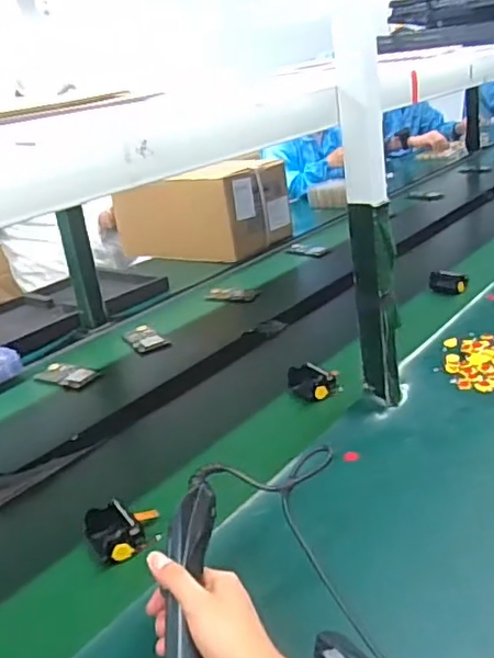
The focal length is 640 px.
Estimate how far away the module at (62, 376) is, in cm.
117.7
